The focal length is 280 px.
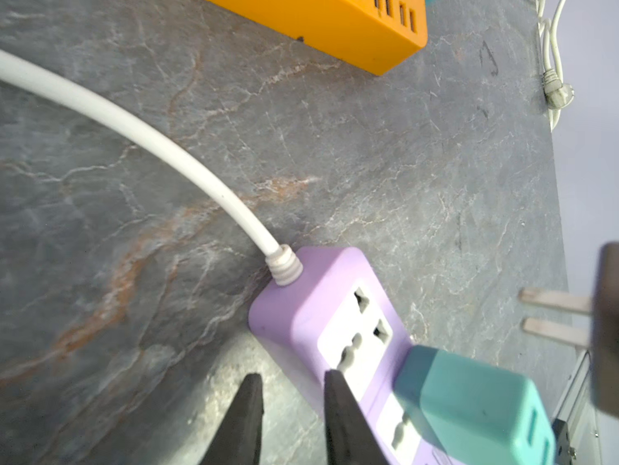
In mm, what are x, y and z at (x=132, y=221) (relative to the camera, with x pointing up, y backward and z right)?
(4, -93, -62)

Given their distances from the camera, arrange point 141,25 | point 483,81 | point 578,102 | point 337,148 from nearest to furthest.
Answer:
point 141,25 → point 337,148 → point 483,81 → point 578,102

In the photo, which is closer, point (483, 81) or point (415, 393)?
point (415, 393)

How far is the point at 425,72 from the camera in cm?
22.7

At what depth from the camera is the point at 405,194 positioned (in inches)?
7.86

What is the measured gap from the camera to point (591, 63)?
17.93 inches

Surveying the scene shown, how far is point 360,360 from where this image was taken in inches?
4.61

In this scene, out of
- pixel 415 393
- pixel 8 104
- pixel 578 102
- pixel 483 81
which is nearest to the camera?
pixel 8 104

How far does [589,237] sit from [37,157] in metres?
0.654

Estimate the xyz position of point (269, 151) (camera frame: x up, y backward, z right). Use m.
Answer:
(0.036, -0.131, -0.019)

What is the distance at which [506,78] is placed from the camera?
34.7 cm

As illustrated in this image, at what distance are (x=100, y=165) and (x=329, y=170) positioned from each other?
0.344 ft

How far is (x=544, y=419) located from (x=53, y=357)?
0.169 metres

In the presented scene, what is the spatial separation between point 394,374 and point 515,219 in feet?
0.968

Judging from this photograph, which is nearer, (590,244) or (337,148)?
(337,148)

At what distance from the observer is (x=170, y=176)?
0.102 meters

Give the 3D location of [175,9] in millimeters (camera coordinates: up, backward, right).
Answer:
(83, -106, -53)

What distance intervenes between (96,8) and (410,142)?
0.188 metres

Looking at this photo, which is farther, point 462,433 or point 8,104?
point 462,433

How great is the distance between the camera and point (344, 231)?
16.0 cm

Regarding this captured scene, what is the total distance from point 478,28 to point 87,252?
386 millimetres

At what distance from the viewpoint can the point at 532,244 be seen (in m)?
0.372

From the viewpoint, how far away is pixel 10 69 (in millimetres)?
70
